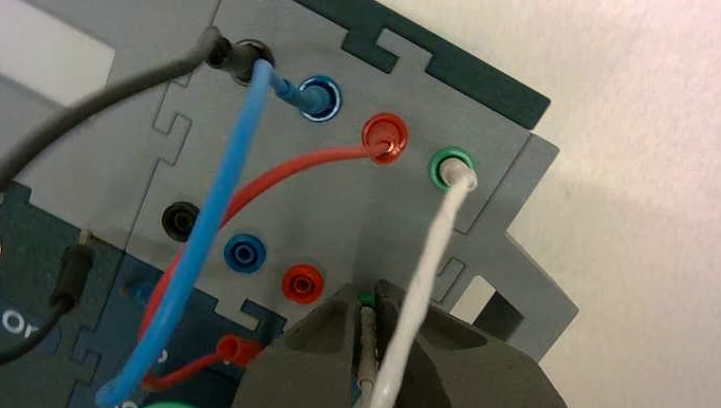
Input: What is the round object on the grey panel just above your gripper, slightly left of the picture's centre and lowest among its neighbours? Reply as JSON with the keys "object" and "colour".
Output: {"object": "socket", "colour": "red"}
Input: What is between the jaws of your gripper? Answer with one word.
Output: Plug
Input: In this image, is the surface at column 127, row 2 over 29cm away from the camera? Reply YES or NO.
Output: NO
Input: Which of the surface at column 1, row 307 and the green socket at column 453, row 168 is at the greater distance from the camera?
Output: The surface at column 1, row 307
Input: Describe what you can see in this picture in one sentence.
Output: A dark gripper reaches over a grey panel with black, blue, red and green round sockets, with several coloured cables plugged in and a pale surface to the right.
